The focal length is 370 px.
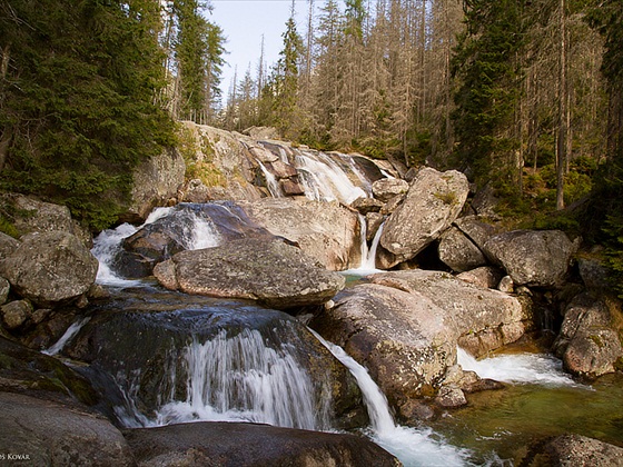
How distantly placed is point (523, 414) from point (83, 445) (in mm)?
7663

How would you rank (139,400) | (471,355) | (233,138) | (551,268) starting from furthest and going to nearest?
(233,138)
(551,268)
(471,355)
(139,400)

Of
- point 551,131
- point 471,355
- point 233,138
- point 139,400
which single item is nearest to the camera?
point 139,400

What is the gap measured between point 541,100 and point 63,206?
63.5 feet

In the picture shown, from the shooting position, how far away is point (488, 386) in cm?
839

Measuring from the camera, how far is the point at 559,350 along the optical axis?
10.2 m

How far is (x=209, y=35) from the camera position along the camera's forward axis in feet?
156

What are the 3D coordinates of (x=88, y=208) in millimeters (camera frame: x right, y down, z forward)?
(-6949, -779, 11648)

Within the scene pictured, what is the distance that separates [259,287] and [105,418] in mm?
4769

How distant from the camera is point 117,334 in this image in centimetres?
652

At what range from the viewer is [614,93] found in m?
13.1

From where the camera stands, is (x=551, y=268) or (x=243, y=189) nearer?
(x=551, y=268)

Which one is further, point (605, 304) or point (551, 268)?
point (551, 268)

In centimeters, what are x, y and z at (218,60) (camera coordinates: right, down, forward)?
(-1221, -2273, 4899)

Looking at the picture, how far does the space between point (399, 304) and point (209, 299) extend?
15.8 ft

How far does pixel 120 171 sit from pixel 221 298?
7.78 m

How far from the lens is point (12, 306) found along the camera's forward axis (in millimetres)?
6385

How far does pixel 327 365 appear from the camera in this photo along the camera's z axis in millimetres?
7134

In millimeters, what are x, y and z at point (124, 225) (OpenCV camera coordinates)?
(-6809, -302, 13569)

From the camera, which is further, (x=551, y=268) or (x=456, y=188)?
(x=456, y=188)

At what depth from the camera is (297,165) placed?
24.4 meters

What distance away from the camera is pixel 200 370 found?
6220mm

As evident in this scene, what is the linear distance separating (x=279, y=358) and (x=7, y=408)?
4.15 m
